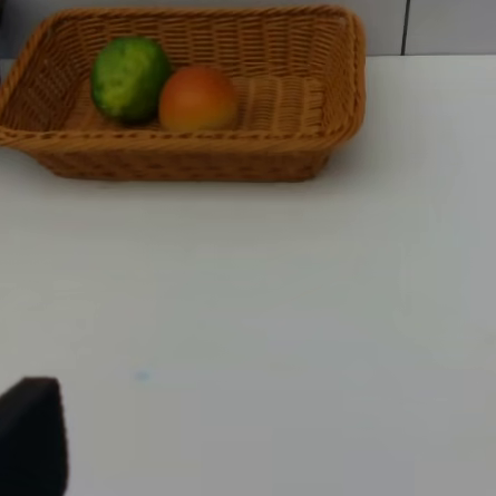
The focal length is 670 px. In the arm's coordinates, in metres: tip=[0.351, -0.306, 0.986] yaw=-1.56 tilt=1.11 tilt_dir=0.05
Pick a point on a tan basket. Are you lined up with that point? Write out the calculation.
Tan basket: at (328, 107)
Going straight down, the gripper lands: below the image
Gap right in the image ~ 0.025 m
Gap up in the image ~ 0.381 m
Image right, in the arm's axes = (cos(yaw), sin(yaw)) = (cos(-1.56), sin(-1.56)) = (0.011, -1.000)
Image up, in the arm's axes = (-sin(yaw), cos(yaw)) = (1.000, 0.011)
Move = gap right * image right + gap up * image up = 0.025 * (0.011, -1.000) + 0.381 * (1.000, 0.011) = (0.381, -0.021) m
Target = tip + move = (0.351, -0.306) + (0.381, -0.021) = (0.732, -0.327) m
Length of the move = sqrt(0.381**2 + (-0.021)**2) = 0.382 m
Lined up (within 0.02 m)? 0.382 >= 0.02, so no
